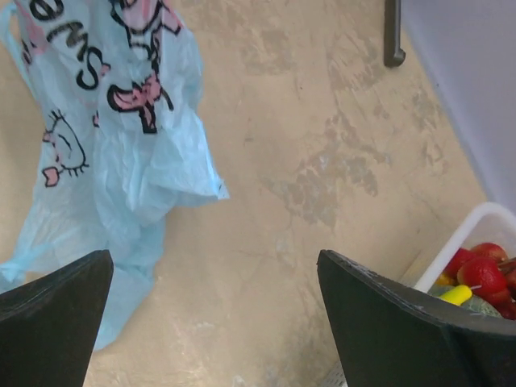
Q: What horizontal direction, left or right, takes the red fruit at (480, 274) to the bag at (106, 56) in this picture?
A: left
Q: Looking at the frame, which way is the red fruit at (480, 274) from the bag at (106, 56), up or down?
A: down
